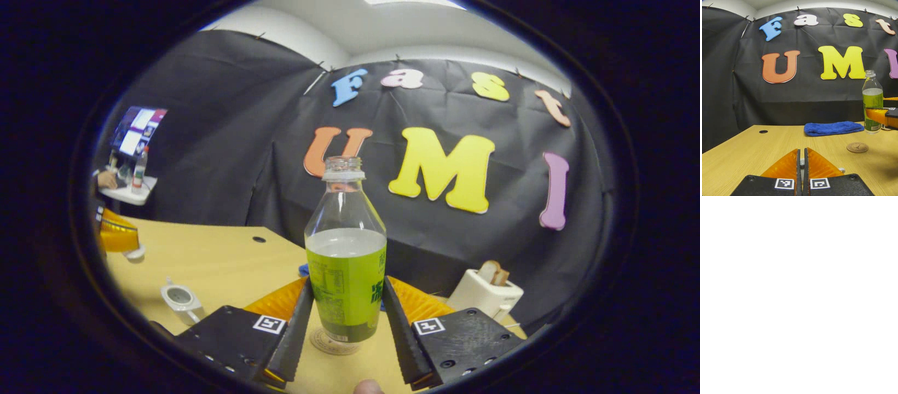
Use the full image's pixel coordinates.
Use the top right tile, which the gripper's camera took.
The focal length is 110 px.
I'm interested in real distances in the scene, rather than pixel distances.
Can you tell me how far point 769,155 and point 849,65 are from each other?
2.430 ft

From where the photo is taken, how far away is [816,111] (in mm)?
676

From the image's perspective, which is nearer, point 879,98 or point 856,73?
point 879,98

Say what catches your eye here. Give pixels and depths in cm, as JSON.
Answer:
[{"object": "bottle", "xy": [872, 103], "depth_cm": 22.2}, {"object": "coaster", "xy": [857, 147], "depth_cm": 31.8}, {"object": "wooden table", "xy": [743, 157], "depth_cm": 28.2}, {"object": "folded blue cloth", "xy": [834, 128], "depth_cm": 52.1}]

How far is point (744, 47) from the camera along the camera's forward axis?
784 mm

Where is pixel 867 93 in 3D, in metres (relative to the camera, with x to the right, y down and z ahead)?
(0.166, -0.015, 0.231)

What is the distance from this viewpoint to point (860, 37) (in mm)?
652

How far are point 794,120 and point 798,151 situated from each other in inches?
22.74

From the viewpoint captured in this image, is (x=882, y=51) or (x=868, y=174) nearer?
(x=868, y=174)

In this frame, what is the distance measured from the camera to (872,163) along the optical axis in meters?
0.203

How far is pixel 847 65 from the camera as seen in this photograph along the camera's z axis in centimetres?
65.7

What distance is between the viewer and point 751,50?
0.785 meters

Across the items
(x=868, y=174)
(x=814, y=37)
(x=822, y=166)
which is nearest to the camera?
(x=822, y=166)

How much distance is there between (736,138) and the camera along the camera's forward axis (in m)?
0.451

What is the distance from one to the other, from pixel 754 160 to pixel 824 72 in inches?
26.29

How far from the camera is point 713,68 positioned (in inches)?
22.99

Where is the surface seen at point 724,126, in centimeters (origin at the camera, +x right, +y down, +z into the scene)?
(-57.1, 22.9, 64.7)

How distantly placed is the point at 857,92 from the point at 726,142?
2.667 feet
